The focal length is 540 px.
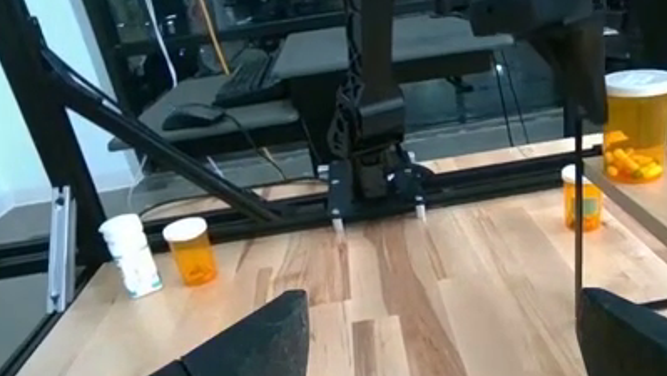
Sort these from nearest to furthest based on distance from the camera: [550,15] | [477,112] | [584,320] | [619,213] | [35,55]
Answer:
[584,320]
[550,15]
[619,213]
[35,55]
[477,112]

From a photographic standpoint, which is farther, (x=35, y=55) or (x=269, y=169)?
(x=269, y=169)

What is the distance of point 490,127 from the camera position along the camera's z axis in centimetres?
334.8

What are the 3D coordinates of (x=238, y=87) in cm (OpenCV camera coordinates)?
(-19.4, -20.9, 118.1)

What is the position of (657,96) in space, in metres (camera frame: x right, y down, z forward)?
(0.195, -0.056, 0.307)

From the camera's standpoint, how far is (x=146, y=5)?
138.90 inches

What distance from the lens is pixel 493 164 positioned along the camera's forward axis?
0.737 m

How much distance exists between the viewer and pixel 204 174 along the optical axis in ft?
2.250

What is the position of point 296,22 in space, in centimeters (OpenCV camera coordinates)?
(-21.3, -102.1, 346.4)

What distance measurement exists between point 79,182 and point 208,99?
19.65 inches

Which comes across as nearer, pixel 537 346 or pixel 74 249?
pixel 537 346

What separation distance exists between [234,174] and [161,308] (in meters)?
0.407

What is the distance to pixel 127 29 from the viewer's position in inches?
141.51

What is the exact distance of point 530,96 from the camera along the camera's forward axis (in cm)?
333.1

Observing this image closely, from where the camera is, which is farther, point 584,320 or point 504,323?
point 504,323

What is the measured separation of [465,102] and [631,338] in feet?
11.350

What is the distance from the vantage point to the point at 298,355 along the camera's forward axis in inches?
3.74

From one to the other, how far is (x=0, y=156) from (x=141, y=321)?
10.361 ft

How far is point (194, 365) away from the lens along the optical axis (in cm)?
7.4

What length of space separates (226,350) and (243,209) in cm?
62.8

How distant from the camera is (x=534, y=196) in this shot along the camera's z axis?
0.659m

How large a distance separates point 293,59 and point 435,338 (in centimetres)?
81.9

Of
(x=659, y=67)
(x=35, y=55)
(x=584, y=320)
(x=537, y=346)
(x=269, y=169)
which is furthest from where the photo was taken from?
(x=269, y=169)
